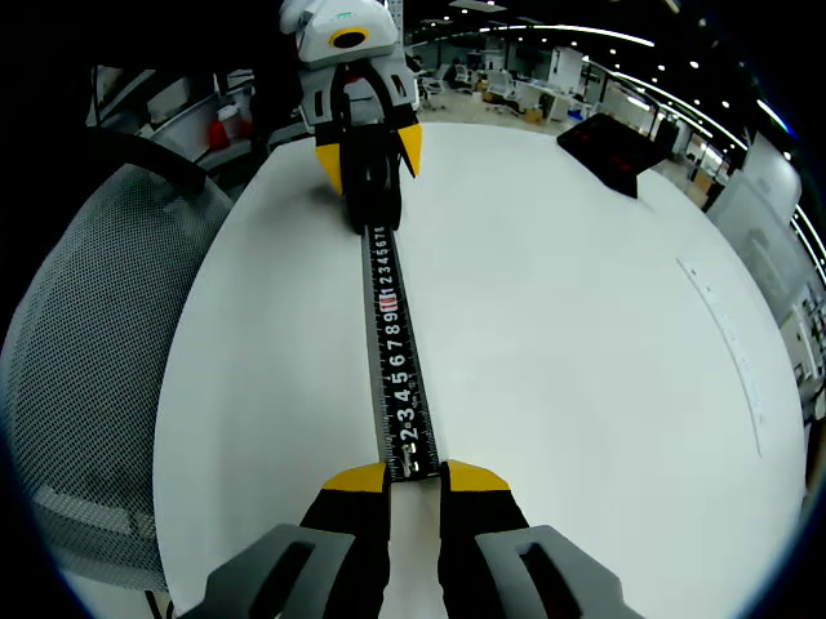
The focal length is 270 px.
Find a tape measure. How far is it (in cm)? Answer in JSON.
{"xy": [408, 444], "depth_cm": 12.1}
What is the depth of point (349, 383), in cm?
14.6
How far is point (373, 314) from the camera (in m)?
0.165
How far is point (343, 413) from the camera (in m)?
0.138
